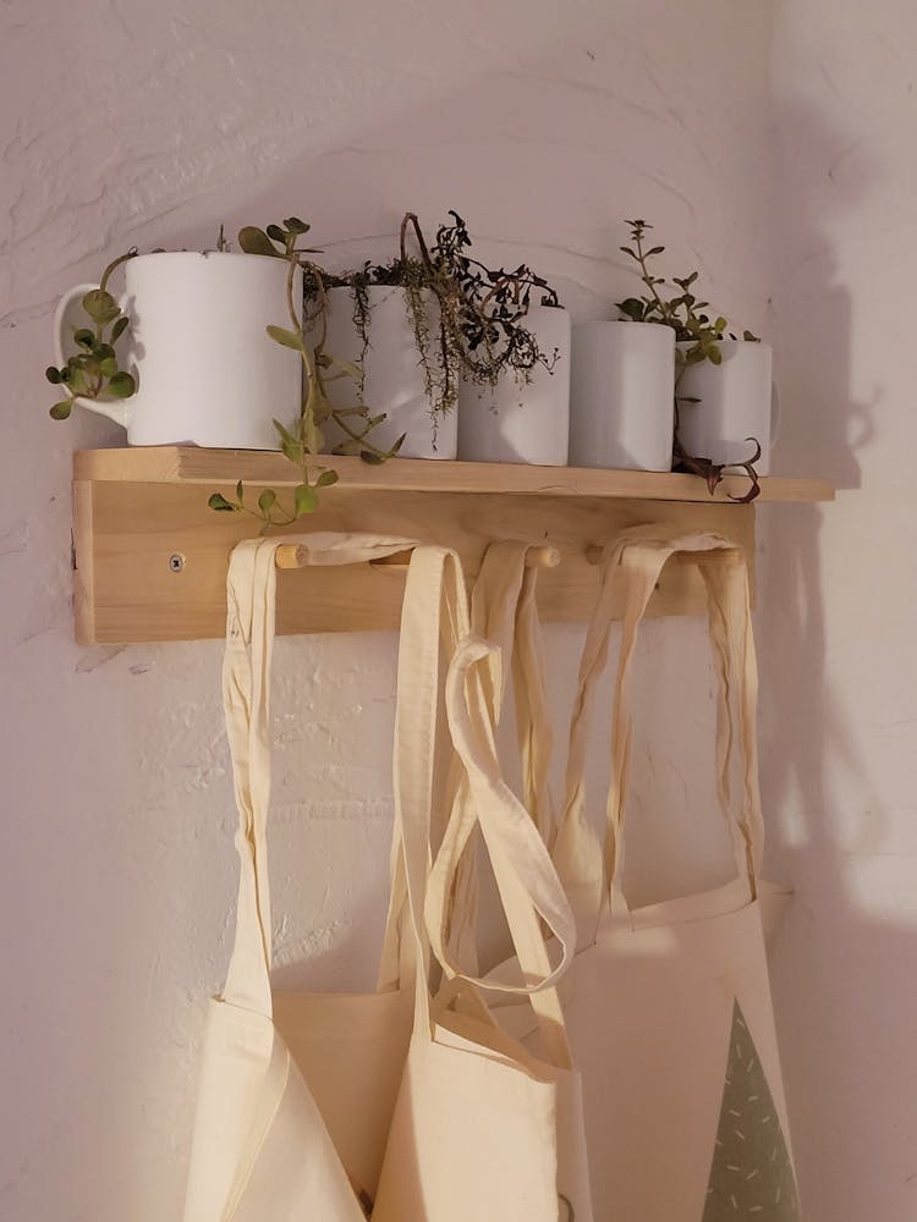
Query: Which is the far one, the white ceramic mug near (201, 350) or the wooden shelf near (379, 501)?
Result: As for the white ceramic mug near (201, 350) and the wooden shelf near (379, 501), the farther away is the wooden shelf.
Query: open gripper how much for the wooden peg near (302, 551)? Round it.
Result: Side to side, the width of the wooden peg near (302, 551) is about 1cm.
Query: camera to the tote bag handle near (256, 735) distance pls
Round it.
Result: The distance between the lens and the tote bag handle near (256, 735) is 107cm.
